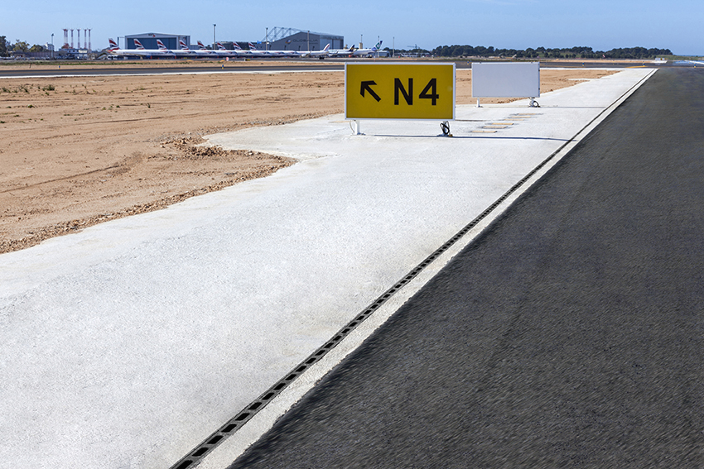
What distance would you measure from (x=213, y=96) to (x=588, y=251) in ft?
98.5

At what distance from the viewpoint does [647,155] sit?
12914mm

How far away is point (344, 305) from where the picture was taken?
217 inches

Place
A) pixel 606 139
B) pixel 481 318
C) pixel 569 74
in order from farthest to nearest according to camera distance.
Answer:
pixel 569 74 > pixel 606 139 > pixel 481 318

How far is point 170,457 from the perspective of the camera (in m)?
3.41

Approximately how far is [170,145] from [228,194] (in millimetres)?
7757

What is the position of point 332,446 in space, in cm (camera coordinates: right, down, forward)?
(-9, 100, 346)

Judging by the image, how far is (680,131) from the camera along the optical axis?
16891 mm

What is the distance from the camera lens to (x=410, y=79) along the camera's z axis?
16344mm

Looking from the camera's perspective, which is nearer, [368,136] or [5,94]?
[368,136]

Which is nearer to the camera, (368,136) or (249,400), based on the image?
(249,400)

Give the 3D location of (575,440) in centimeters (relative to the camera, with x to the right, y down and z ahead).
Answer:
(105, 97, 344)

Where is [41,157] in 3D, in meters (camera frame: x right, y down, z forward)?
(-6.58, -1.64, 15.54)

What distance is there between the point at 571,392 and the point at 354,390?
1169 mm

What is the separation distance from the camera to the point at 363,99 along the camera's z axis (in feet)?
54.6

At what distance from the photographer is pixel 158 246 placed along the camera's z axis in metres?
7.11

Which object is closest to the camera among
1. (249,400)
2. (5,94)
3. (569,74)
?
(249,400)

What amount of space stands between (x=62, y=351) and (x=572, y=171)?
8.62 m

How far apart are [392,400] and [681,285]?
3.04 metres

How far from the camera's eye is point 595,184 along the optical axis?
10023mm

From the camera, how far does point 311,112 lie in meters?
25.7

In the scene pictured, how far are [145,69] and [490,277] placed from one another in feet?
227

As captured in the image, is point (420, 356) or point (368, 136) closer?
point (420, 356)
